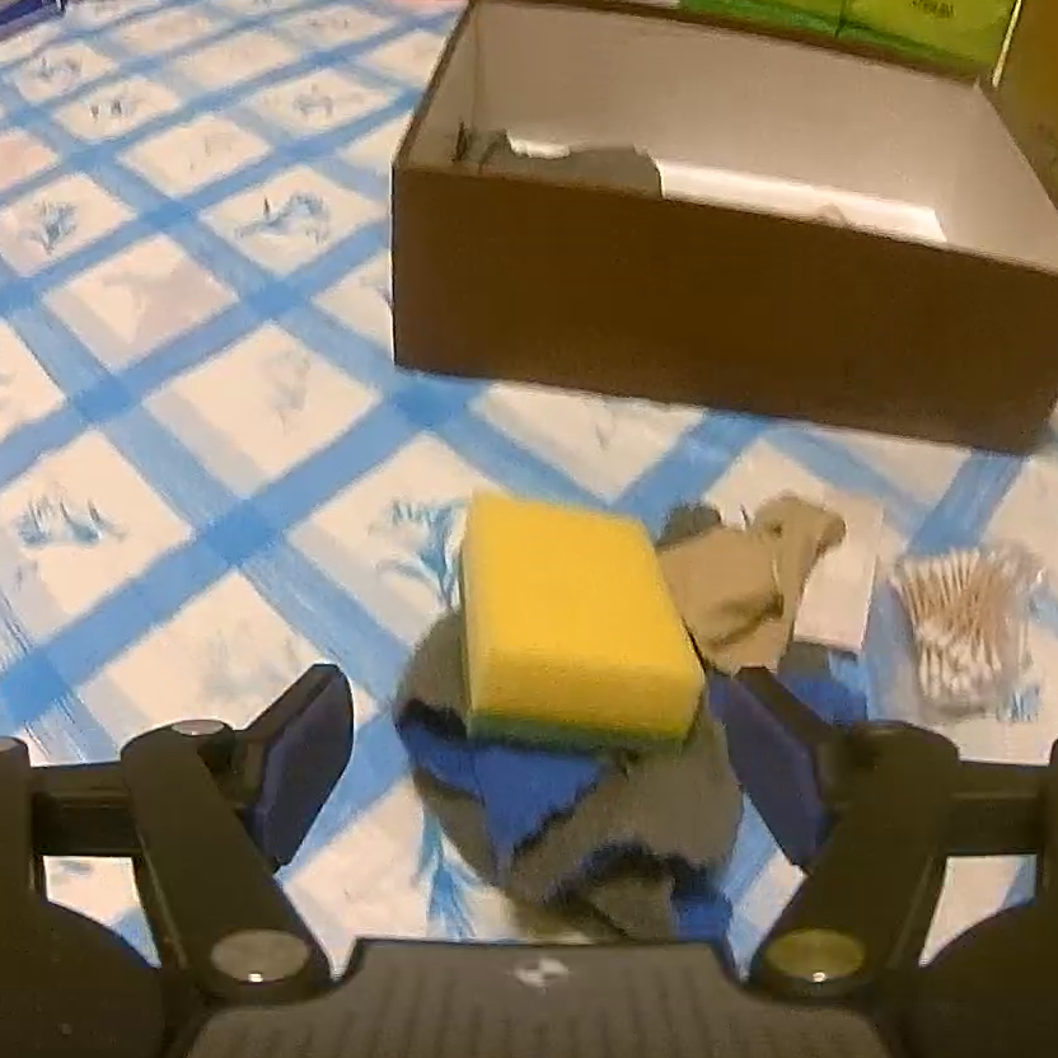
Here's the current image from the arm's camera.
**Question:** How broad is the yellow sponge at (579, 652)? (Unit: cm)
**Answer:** 7.2

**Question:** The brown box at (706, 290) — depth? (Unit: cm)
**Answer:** 41.3

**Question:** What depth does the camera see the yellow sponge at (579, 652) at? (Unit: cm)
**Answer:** 28.1

